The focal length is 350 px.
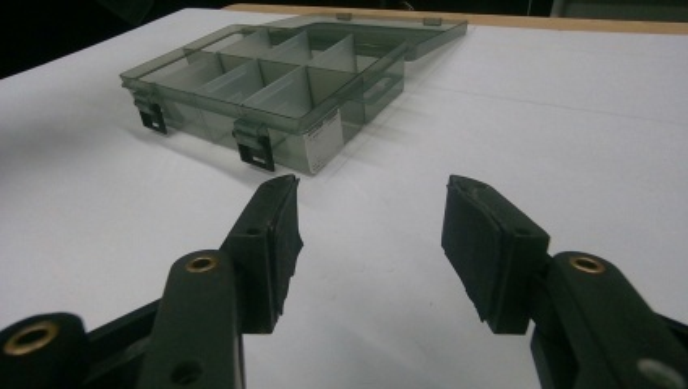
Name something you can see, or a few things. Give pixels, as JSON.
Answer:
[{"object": "box", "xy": [268, 83]}]

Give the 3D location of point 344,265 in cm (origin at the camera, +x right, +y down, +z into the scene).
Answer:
(0.1, 3.4, 16.7)

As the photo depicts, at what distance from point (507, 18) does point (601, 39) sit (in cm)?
10.3

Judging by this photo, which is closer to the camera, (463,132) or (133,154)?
(463,132)

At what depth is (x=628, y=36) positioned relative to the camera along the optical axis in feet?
1.041

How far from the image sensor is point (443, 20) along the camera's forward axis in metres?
0.397

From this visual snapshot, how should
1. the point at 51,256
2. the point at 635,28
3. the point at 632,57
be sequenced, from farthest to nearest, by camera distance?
the point at 635,28, the point at 632,57, the point at 51,256

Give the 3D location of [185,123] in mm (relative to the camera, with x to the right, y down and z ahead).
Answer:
(-120, -54, 268)

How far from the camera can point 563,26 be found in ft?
1.157

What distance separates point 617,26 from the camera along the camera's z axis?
0.337 metres

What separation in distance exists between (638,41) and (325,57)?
0.912 feet

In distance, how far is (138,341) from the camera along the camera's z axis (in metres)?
0.065

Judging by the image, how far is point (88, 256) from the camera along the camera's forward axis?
0.191 m

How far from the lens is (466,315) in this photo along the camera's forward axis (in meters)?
0.142

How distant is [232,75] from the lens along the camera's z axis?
0.848 feet

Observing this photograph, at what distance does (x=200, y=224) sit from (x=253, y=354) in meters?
0.089

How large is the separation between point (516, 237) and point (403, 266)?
0.316 feet

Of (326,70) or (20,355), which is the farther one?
(326,70)
